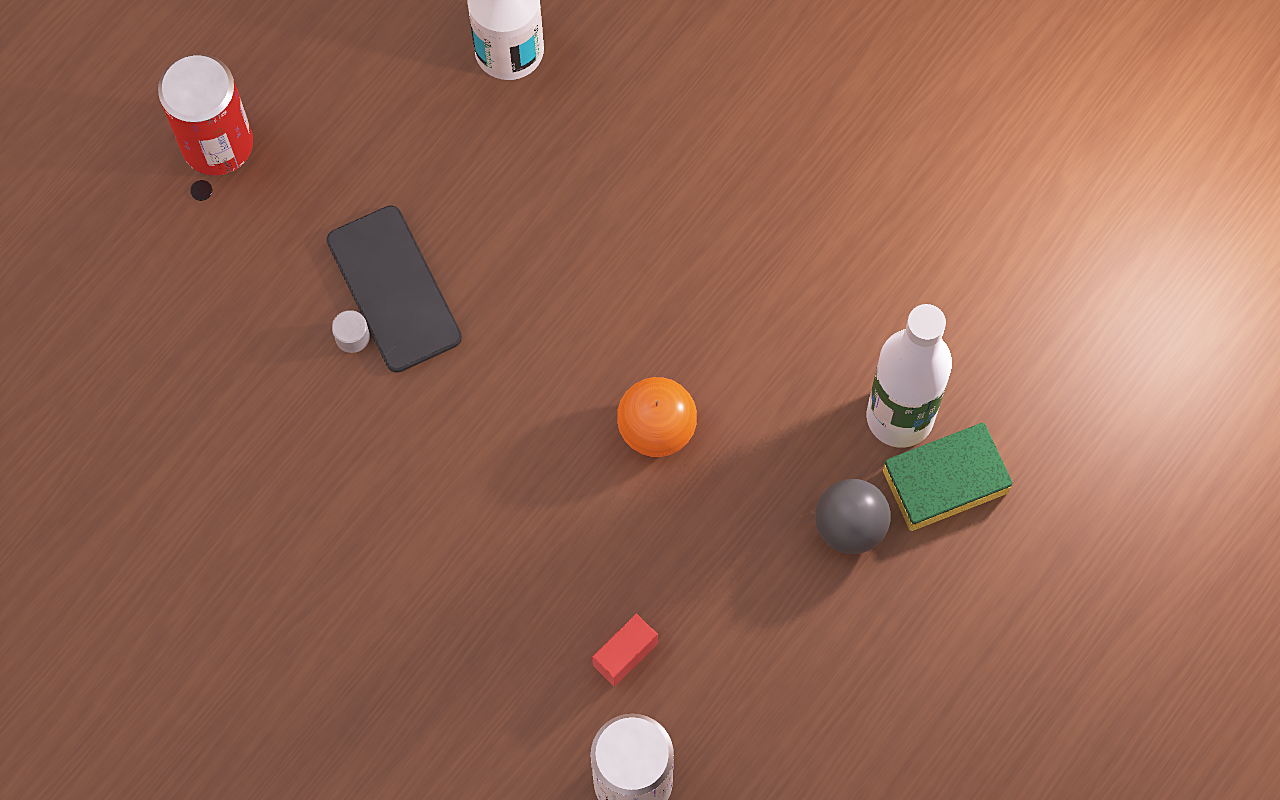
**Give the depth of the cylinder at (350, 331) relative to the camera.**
2.26m

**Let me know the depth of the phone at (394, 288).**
2.29m

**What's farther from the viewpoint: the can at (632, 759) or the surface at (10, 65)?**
the surface at (10, 65)

